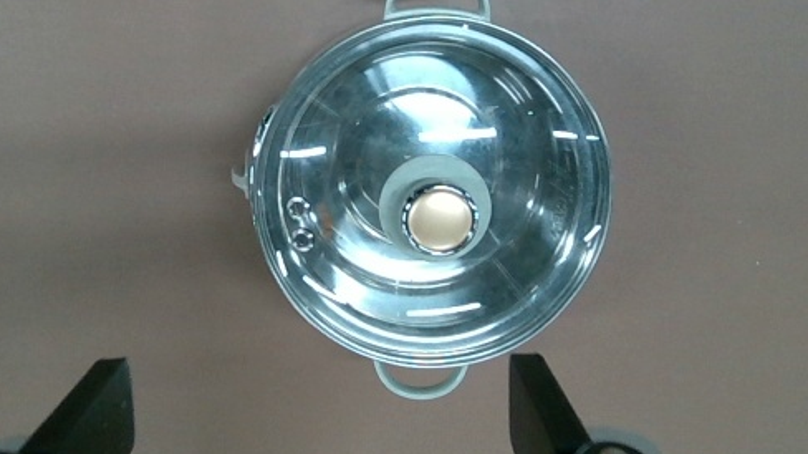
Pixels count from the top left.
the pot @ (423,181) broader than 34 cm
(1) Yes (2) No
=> (2) No
